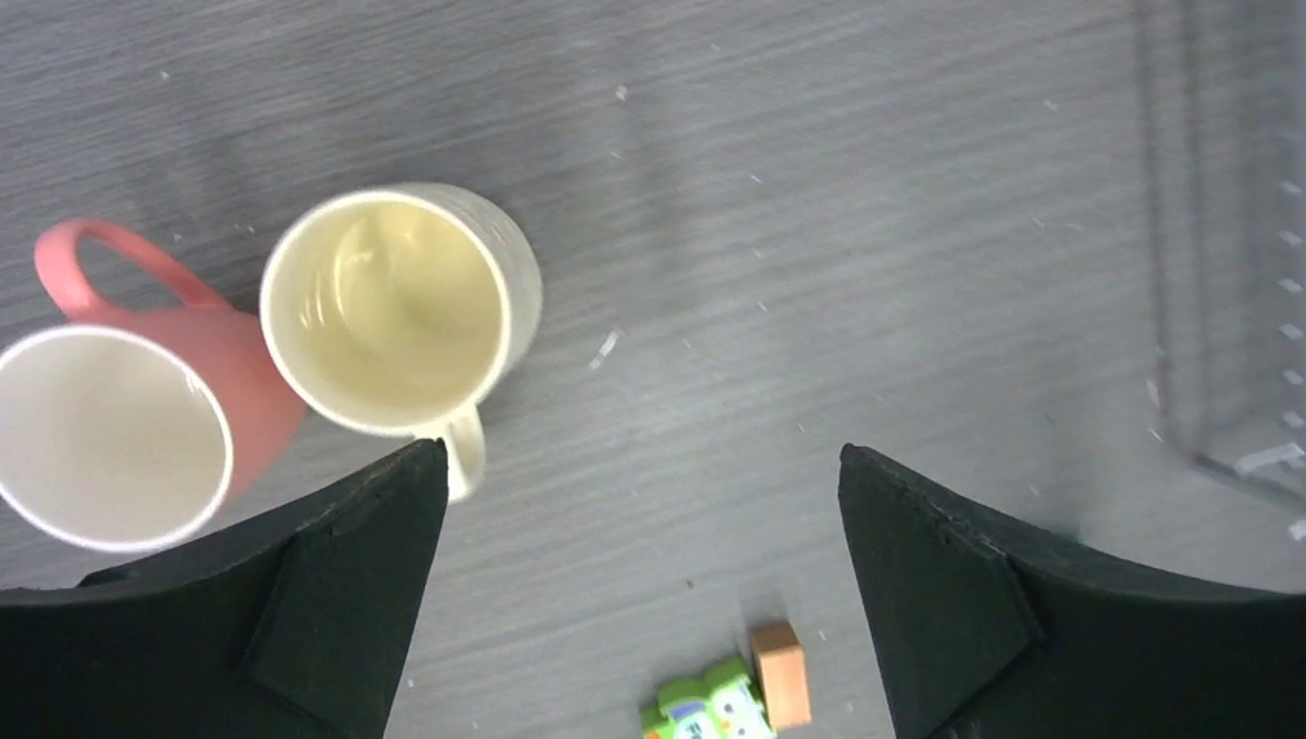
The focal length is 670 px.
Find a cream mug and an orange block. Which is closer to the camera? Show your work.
Cream mug: at (401, 296), depth ≈ 32.0 cm
Orange block: at (776, 650), depth ≈ 36.7 cm
Comparison: 32.0 < 36.7
Closer: cream mug
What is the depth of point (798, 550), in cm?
37.7
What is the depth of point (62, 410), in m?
0.232
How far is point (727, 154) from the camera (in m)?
0.322
